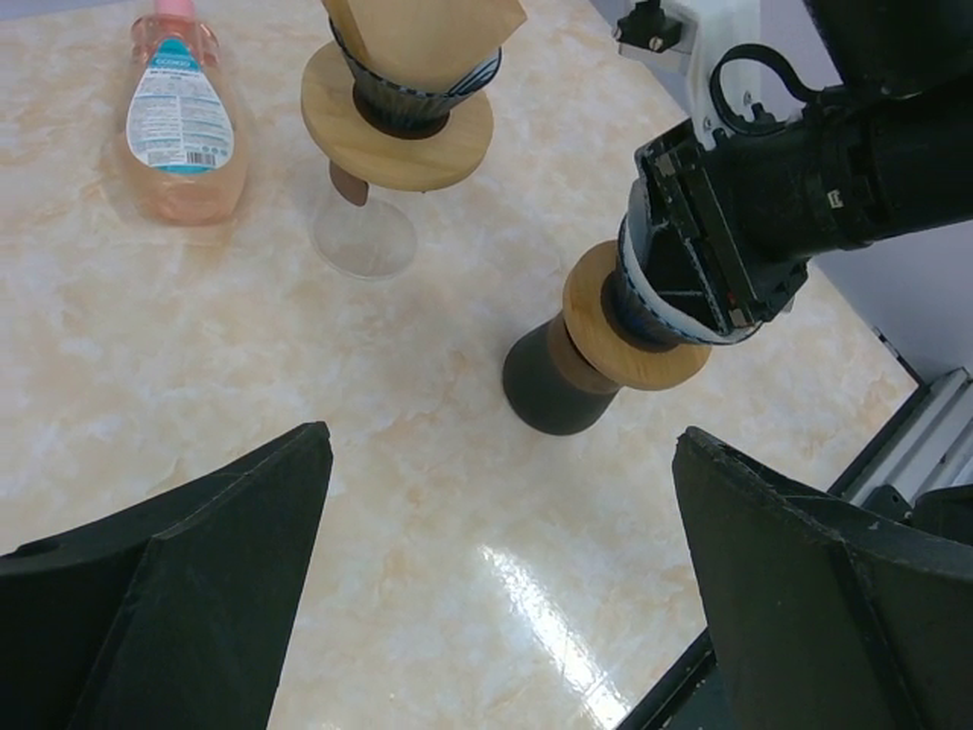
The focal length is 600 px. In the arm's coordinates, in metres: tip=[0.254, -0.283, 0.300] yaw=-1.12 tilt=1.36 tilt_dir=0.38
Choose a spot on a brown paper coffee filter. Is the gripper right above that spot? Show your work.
Brown paper coffee filter: at (423, 44)
Going straight down, the gripper lands at: (369, 581)
Error right in the picture ≈ -0.023 m, ignoring height (the point only appears right of the landing spot because of the viewpoint)
Error up in the picture ≈ 0.222 m
Picture right, in the arm's axes = (cos(yaw), sin(yaw)) = (cos(-1.12), sin(-1.12)) = (0.436, -0.900)
Picture up, in the arm's axes = (-sin(yaw), cos(yaw)) = (0.900, 0.436)
Move = error right · picture right + error up · picture up = -0.023 · (0.436, -0.900) + 0.222 · (0.900, 0.436) = (0.190, 0.117) m
Goal = tip + move = (0.254, -0.283) + (0.190, 0.117) = (0.444, -0.166) m
Length of the move = √(0.190² + 0.117²) = 0.223 m
Lined up (within 0.02 m)? 0.223 ≥ 0.02, so no
